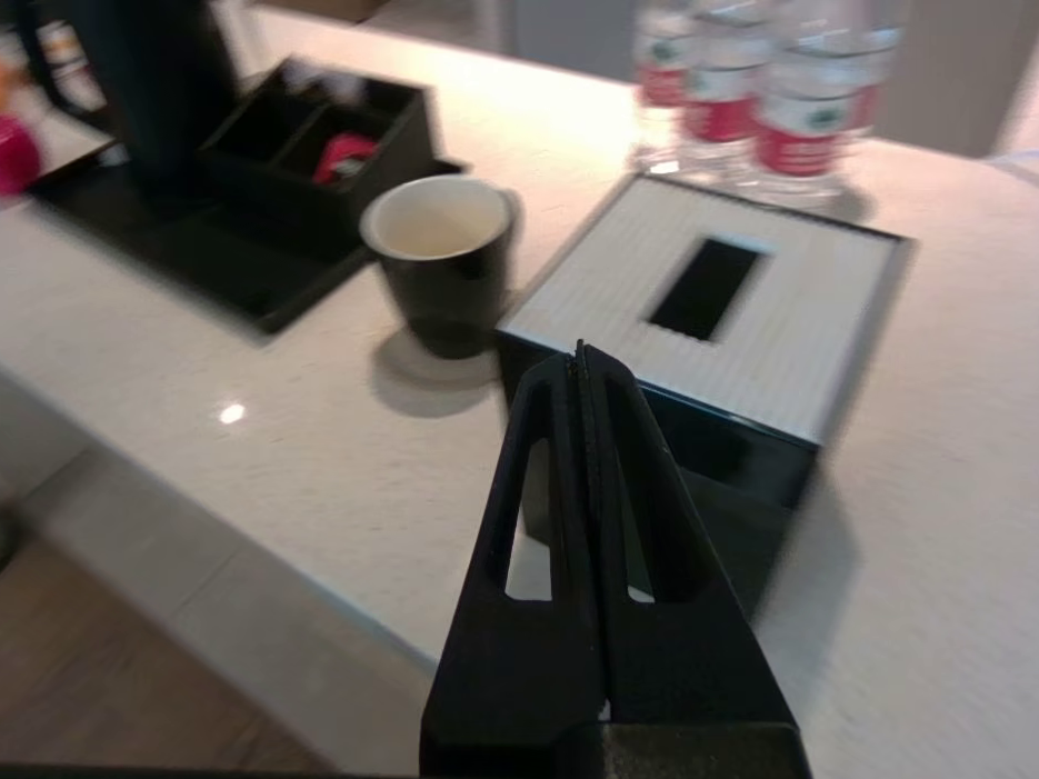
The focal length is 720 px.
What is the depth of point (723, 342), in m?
0.245
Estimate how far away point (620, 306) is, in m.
0.264
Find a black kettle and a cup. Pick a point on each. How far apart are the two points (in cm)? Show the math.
Black kettle: pixel (151, 40), depth ≈ 55.2 cm
Cup: pixel (442, 223), depth ≈ 47.4 cm
Offset in the image plane ≈ 28.9 cm
Depth offset = 55.2 - 47.4 = 7.8 cm
Straight-line distance = √(offset in the image plane² + depth offset²) = √(28.9² + 7.8²) = 29.9 cm
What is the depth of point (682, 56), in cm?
54.0
